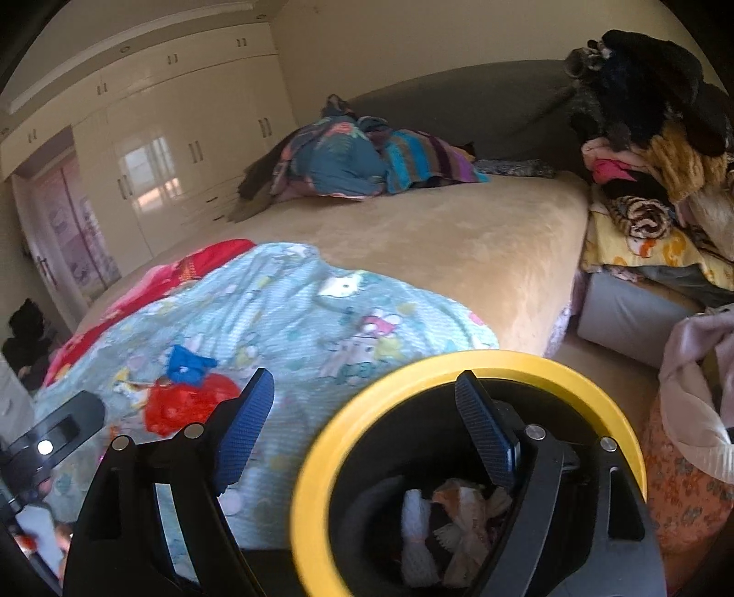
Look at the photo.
how far apart the spot at [516, 363] and the yellow-rimmed bin @ [317, 464]
I need it in metres. Answer in JSON.
Answer:
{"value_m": 0.188}
Measure the straight-line distance from the spot at [392, 90] to the spot at [571, 365]. I need it in metres. Answer in JSON.
Answer:
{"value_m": 1.832}
For this image, determine the depth of the yellow-rimmed bin @ [317, 464]. I need it in metres. Answer in JSON.
Answer:
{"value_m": 0.180}
